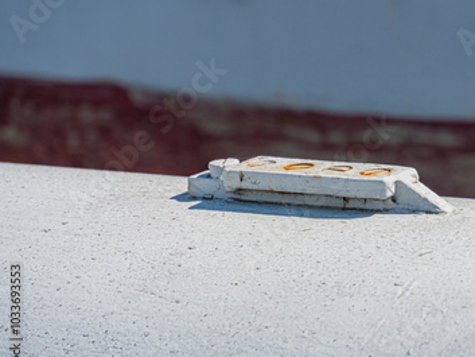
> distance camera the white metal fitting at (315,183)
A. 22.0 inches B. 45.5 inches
B.
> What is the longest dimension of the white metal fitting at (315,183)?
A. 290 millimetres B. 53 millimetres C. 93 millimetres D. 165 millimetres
A.
